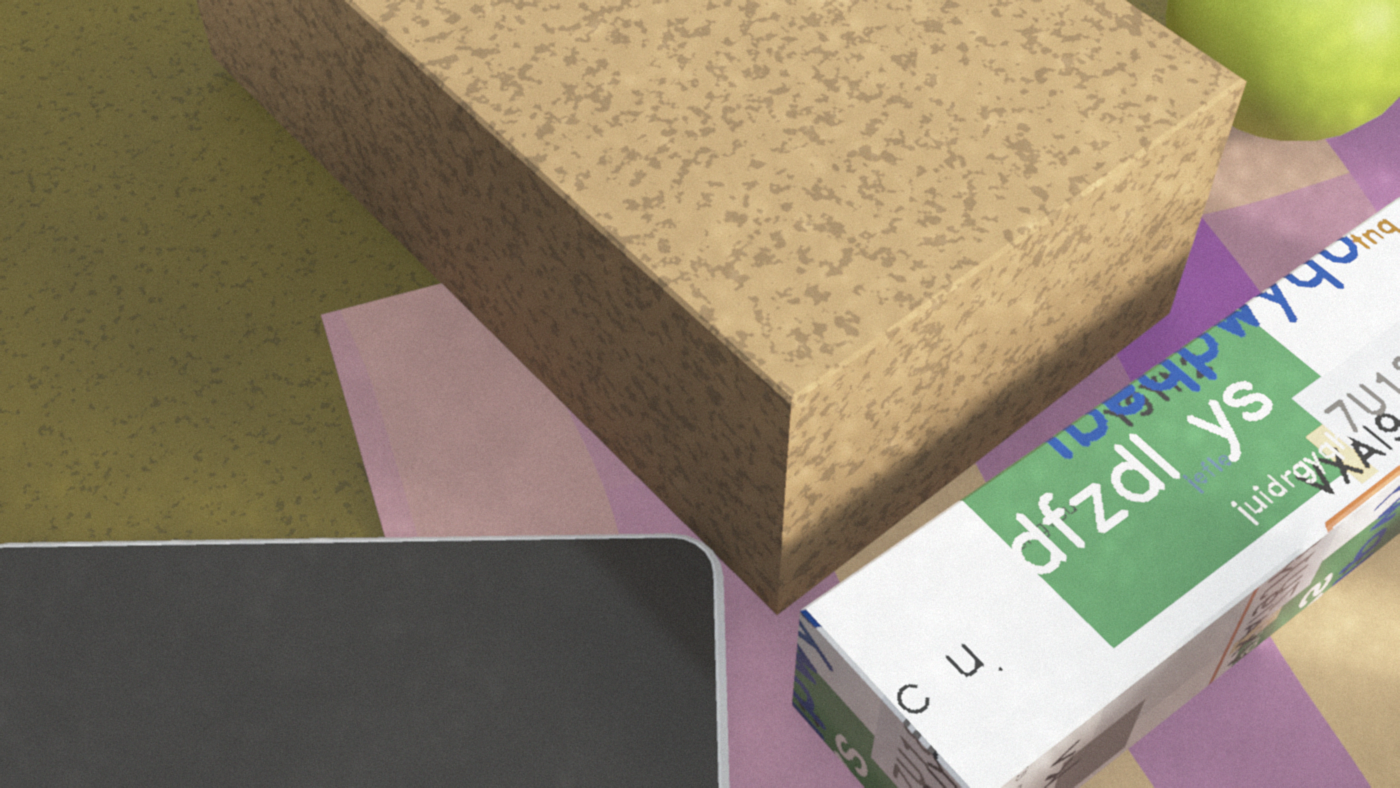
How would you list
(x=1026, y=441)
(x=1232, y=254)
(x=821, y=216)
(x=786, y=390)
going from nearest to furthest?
(x=786, y=390) < (x=821, y=216) < (x=1026, y=441) < (x=1232, y=254)

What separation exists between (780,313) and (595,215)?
0.134 feet

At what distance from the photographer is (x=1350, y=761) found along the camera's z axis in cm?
34.5

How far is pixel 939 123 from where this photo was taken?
1.132 feet

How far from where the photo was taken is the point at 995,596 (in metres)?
0.323

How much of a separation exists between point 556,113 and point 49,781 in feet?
0.517

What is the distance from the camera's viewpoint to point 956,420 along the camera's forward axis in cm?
36.3

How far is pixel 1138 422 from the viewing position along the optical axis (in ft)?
1.134

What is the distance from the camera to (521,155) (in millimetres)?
340

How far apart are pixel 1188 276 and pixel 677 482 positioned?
0.449 feet

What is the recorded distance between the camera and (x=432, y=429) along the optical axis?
0.392 m

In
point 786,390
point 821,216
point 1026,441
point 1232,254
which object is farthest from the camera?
point 1232,254

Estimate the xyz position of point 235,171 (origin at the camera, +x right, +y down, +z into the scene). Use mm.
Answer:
(-115, -55, 443)

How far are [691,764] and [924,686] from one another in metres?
0.051

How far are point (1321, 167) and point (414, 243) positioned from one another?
22.1cm

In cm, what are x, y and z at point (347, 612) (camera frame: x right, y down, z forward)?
(-7.0, 4.3, 35.6)

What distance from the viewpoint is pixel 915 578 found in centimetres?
32.5

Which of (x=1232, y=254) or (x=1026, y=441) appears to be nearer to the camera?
(x=1026, y=441)

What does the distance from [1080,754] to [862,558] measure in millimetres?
68

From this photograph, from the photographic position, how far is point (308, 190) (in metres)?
0.439

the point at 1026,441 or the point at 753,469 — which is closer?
the point at 753,469

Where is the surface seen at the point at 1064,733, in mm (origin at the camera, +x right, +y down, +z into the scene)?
(62, 58, 307)
